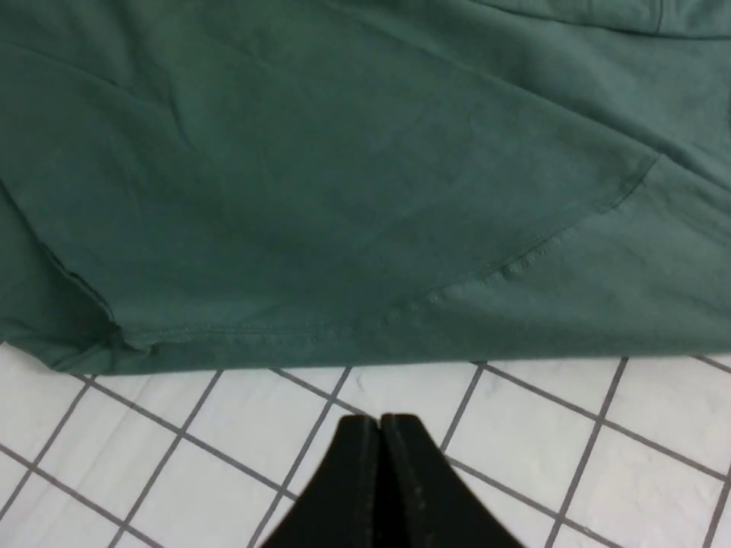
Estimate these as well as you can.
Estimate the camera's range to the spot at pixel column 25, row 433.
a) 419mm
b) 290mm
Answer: b) 290mm
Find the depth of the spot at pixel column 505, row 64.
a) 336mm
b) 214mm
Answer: a) 336mm
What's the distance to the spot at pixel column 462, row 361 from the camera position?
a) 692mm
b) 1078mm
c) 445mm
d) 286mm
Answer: d) 286mm
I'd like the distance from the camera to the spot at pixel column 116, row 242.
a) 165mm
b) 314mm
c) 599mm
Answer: b) 314mm
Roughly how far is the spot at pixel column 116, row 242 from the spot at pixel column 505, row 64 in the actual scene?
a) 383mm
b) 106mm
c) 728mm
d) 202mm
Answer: d) 202mm
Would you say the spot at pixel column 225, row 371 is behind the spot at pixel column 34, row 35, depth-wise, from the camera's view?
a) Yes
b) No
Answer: b) No
